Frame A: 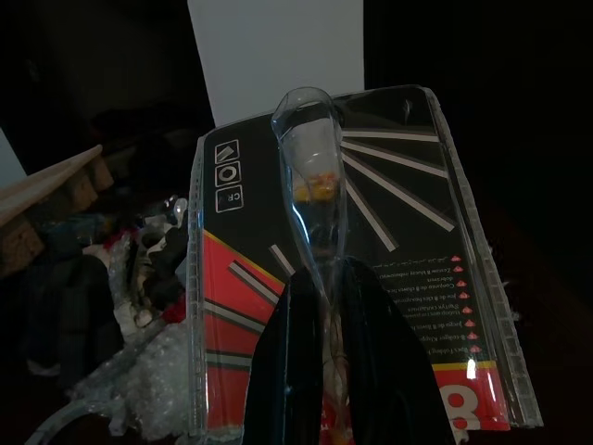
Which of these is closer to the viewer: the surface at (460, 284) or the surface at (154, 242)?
the surface at (460, 284)
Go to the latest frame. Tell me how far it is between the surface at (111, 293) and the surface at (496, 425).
30.2 centimeters
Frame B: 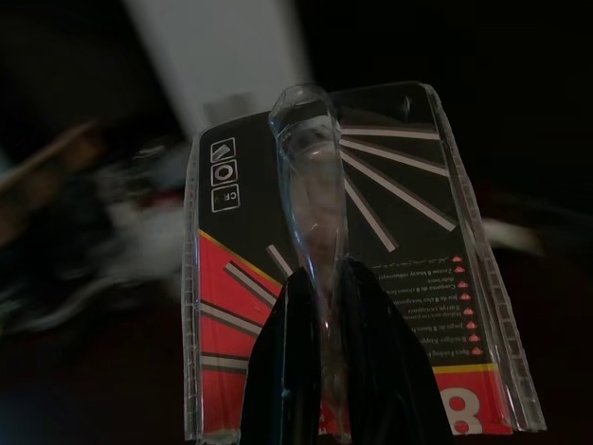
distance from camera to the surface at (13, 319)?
38.5 centimeters
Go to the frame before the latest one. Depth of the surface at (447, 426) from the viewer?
6.3 centimeters
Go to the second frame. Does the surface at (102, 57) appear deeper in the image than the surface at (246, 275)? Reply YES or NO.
YES
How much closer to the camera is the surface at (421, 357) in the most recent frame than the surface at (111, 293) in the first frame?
23.8 centimeters
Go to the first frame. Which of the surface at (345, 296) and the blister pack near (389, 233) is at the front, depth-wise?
the surface at (345, 296)
